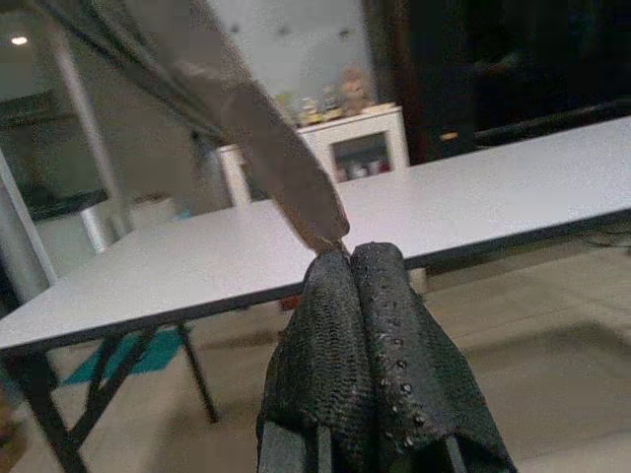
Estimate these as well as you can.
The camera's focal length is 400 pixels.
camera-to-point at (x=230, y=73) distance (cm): 10
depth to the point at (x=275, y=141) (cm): 11
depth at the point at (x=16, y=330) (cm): 66
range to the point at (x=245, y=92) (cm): 10
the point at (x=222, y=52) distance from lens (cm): 10
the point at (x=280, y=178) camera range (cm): 11
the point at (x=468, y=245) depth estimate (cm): 56
